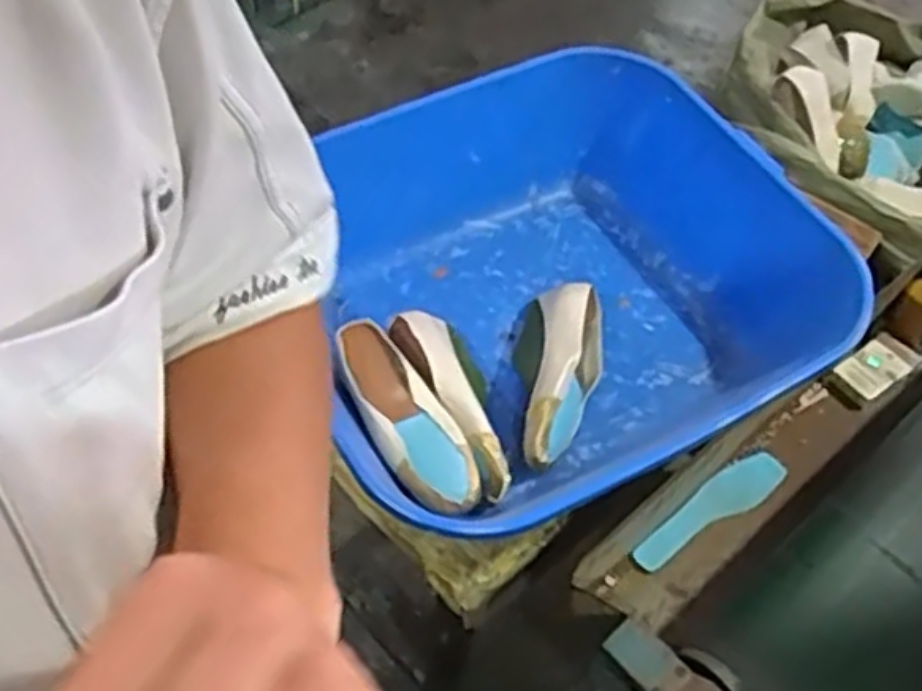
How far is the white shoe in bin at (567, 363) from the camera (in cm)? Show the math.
Opposite edges: (569, 283), (551, 464)
True size ≈ 20.6 cm
Apparent size = √((569 − 551)² + (464 − 283)²) = 182 px
Focal length ≈ 950 px
Distance = focal length × true size / apparent size = 950 × 20.6 / 182 = 107.5 cm
